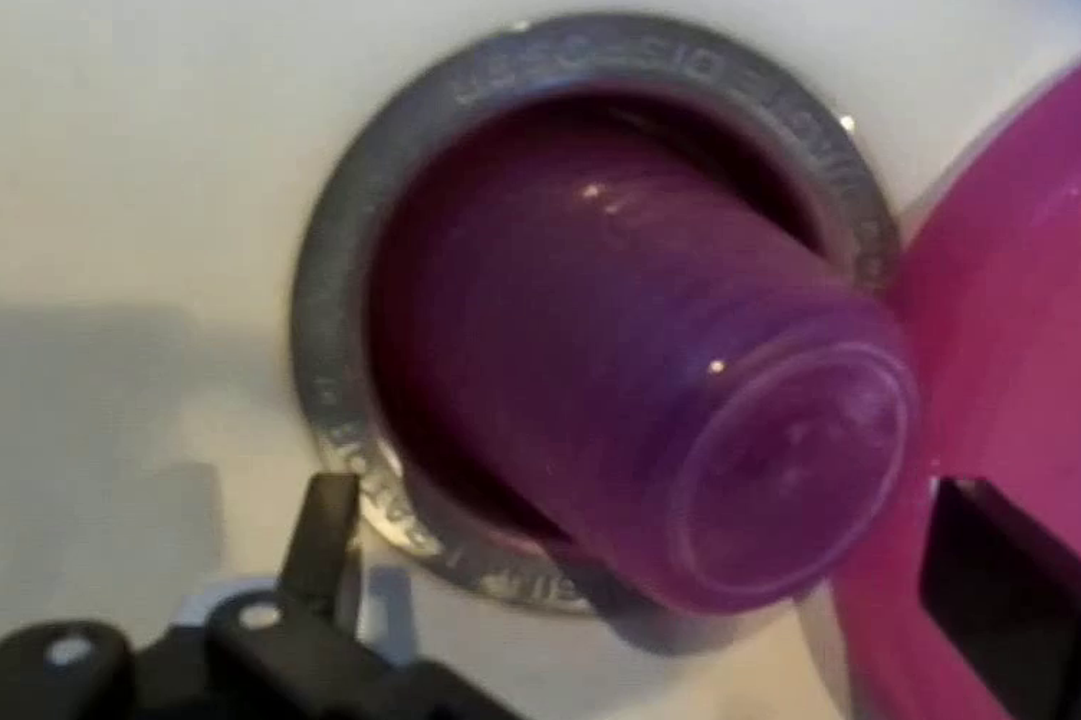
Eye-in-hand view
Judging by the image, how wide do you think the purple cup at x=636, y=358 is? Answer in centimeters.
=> 6.4
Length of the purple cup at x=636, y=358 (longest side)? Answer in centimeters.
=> 9.8
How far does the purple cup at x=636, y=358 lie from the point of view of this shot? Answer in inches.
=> 6.3
